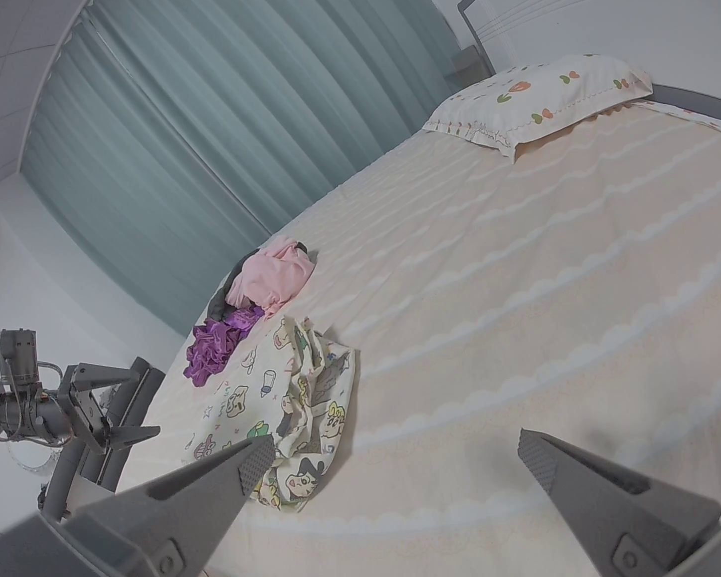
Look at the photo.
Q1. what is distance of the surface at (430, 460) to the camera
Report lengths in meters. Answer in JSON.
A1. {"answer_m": 0.16}

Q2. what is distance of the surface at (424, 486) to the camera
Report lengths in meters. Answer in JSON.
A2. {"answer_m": 0.15}

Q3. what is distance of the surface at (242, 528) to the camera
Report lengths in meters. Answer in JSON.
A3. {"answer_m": 0.21}

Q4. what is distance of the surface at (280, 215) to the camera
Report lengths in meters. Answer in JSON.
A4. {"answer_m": 1.71}

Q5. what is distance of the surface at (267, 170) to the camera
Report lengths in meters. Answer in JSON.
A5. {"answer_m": 1.54}

